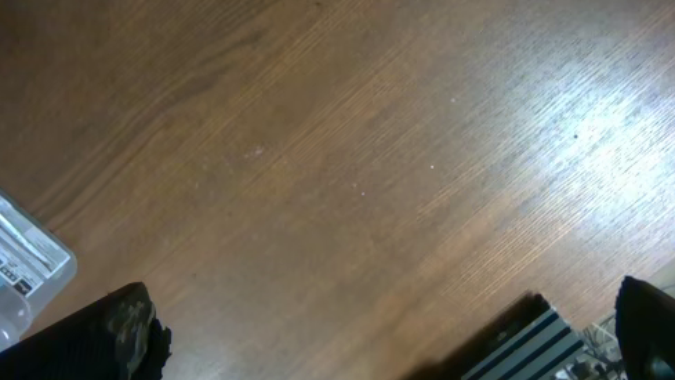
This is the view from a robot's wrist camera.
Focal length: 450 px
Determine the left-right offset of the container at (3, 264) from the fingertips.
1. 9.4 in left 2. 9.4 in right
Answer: 1
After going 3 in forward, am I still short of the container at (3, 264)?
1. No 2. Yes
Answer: 2
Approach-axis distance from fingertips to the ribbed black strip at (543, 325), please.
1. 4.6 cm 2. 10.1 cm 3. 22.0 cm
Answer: 3
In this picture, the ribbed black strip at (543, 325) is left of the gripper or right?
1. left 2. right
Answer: 2
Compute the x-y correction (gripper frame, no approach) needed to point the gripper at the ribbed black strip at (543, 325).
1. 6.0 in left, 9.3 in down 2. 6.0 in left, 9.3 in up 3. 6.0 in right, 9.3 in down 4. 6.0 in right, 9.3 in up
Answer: 3
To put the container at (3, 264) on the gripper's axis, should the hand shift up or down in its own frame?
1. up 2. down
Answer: 2
